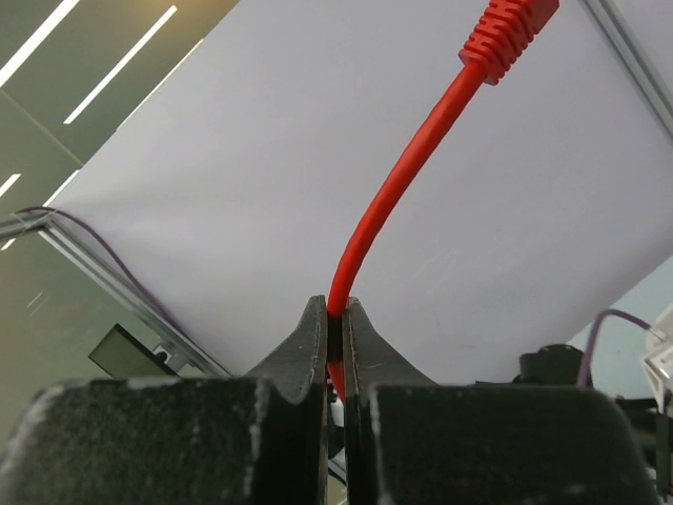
1. Is the surface at 573,317 farther from the camera than the surface at 192,122, or is it the other way around? Answer in a sentence.
Depth comparison of the surface at 573,317 and the surface at 192,122: the farther is the surface at 573,317.
2. Depth reading at the surface at 414,284? Answer in a sentence.
Looking through the camera, the surface at 414,284 is about 0.87 metres away.
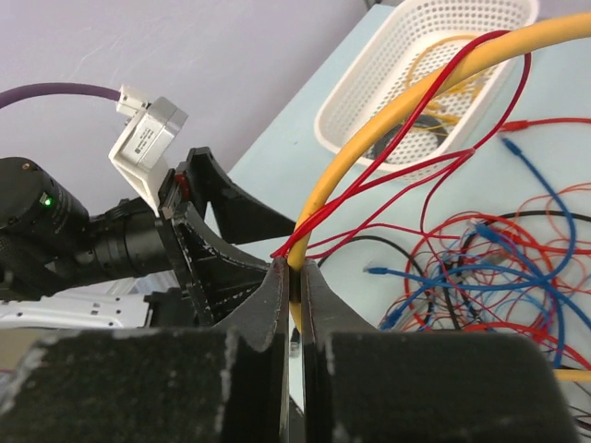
3. Is the surface at 550,29 farther from the camera than the surface at 335,228, or is it the other way around? Answer in a sentence.
Depth comparison of the surface at 550,29 and the surface at 335,228: the farther is the surface at 335,228.
4. Depth reading at the surface at 372,94? Answer in a sentence.
Looking through the camera, the surface at 372,94 is about 0.67 metres away.
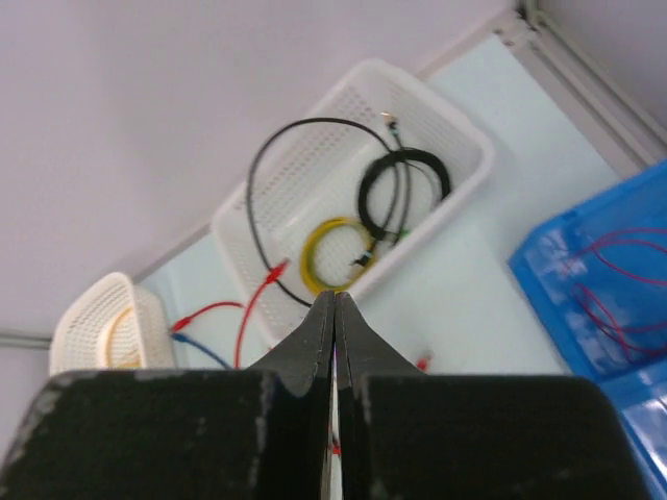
5. Is the surface at 578,323 farther from the camera than the surface at 326,172, or is it the other way around? Answer in a sentence.
Depth comparison of the surface at 578,323 and the surface at 326,172: the farther is the surface at 326,172.
6. Depth reading at the surface at 191,107? Answer in a sentence.
Looking through the camera, the surface at 191,107 is about 0.57 metres away.
